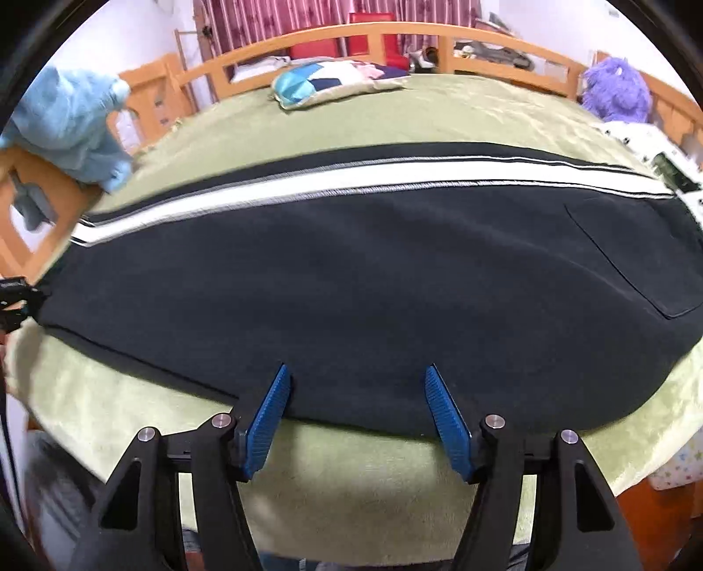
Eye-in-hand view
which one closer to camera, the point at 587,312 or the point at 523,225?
The point at 587,312.
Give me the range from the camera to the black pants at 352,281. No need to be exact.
15 centimetres.
